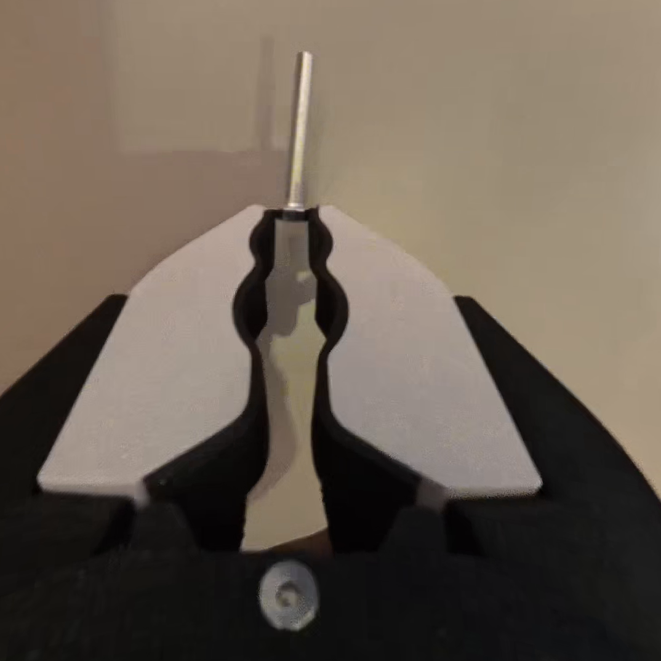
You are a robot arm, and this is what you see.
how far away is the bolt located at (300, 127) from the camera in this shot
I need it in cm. ~12.7 cm.
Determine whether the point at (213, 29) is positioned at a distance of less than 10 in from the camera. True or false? True.
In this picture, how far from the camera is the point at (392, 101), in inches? ~6.1 in.
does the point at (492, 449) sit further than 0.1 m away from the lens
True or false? False.
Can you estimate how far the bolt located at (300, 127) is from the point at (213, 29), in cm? ~4.5 cm.
